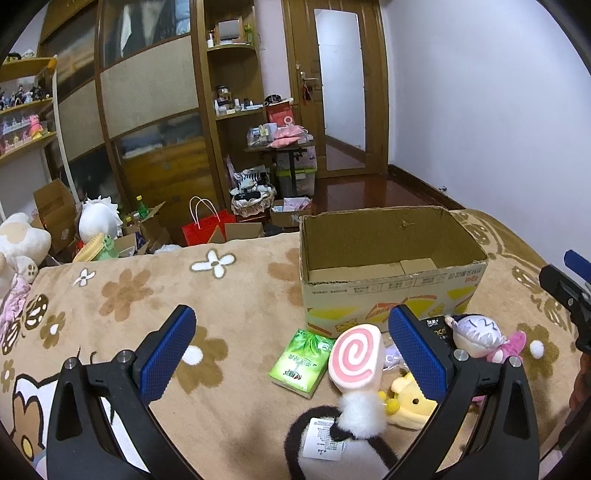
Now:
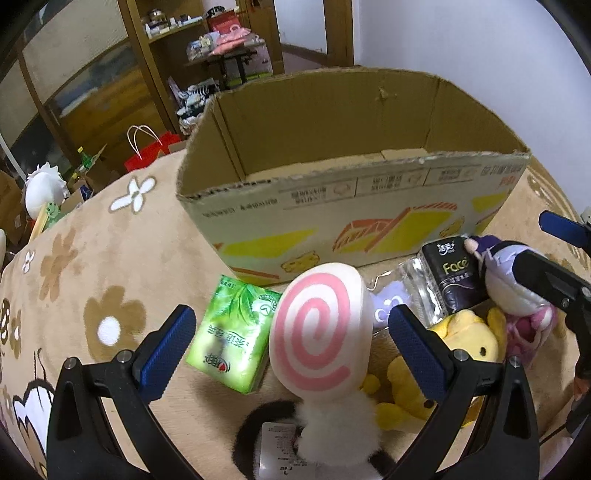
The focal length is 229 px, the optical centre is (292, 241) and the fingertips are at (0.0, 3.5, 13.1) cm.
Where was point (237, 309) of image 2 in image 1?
[308, 346]
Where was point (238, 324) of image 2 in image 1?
[308, 354]
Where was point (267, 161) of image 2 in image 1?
[328, 262]
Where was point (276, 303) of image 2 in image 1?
[332, 344]
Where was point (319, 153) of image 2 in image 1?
[360, 260]
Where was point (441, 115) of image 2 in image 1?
[441, 235]
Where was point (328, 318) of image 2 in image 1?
[362, 348]
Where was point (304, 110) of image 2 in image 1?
[355, 234]
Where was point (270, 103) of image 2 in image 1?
[337, 228]
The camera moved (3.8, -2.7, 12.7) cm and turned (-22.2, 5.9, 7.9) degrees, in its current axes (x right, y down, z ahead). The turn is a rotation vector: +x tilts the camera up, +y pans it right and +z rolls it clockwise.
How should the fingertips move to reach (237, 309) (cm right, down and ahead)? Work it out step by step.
In image 1: (308, 346)
Lens distortion: too large to triangulate
Depth ~ 14.5 cm
Right of the camera ~ -3.7 cm
Down from the camera ~ 4.5 cm
From the fingertips = (right, down, depth) - fingertips = (-3.7, 4.5, 14.5) - (0.0, 3.5, 13.1) = (-3.7, 1.0, 1.4) cm
Is that point where the fingertips would close? maybe
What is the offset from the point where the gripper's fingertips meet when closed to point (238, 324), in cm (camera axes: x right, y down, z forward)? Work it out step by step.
In image 1: (308, 354)
Lens distortion: too large to triangulate
Depth ~ 14.0 cm
Right of the camera ~ -3.6 cm
Down from the camera ~ 5.4 cm
From the fingertips = (right, down, depth) - fingertips = (-3.6, 5.4, 14.0) - (0.0, 3.5, 13.1) = (-3.6, 1.9, 0.9) cm
Is that point where the fingertips would close? no
